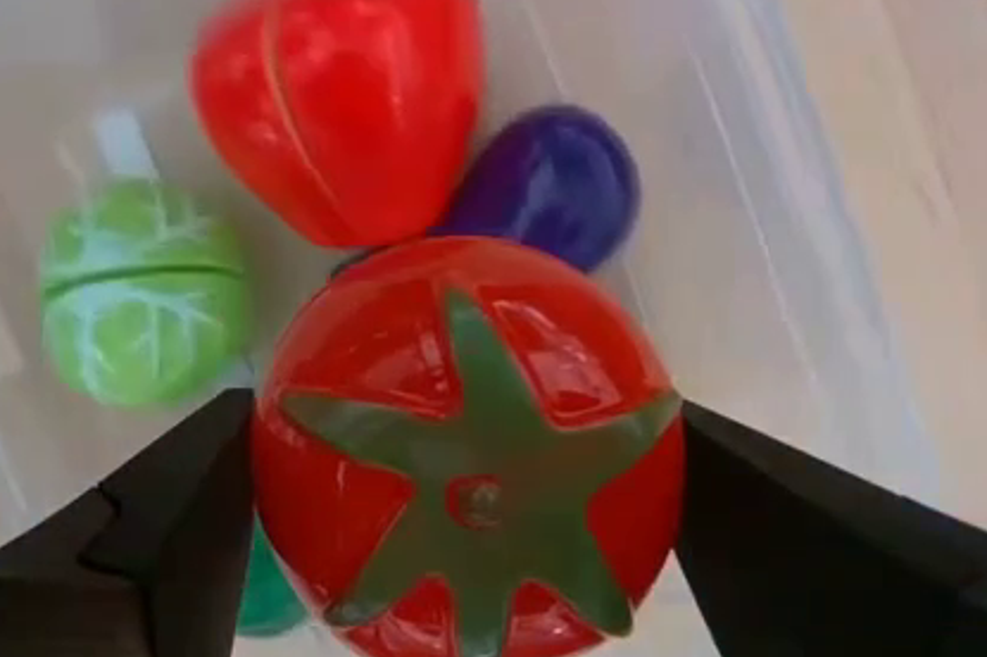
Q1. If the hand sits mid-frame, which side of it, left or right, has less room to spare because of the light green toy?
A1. left

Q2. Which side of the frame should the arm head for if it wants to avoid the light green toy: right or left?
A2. right

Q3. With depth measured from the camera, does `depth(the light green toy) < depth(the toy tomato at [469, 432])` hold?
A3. no

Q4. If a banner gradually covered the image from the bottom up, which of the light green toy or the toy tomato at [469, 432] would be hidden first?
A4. the toy tomato

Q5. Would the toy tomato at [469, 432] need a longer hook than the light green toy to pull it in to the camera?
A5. no

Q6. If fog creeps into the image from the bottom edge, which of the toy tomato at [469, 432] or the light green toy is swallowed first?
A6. the toy tomato

